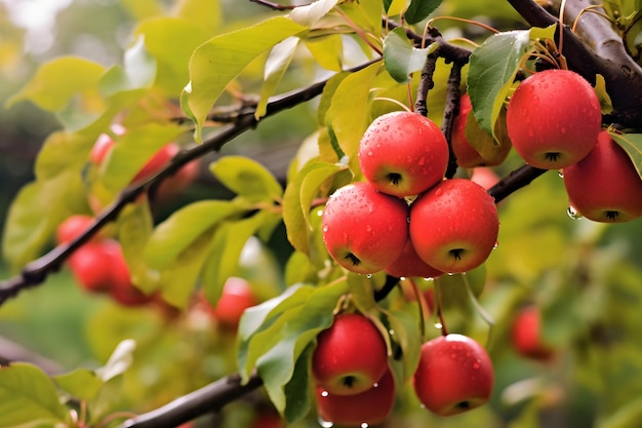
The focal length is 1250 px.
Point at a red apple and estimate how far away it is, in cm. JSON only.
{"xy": [554, 118], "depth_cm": 59.0}
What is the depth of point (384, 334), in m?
0.709
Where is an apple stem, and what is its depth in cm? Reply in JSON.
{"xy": [439, 308], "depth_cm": 75.6}
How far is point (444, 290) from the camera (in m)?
0.778
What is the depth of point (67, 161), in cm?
93.7
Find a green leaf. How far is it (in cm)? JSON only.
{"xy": [295, 341], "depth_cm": 69.4}
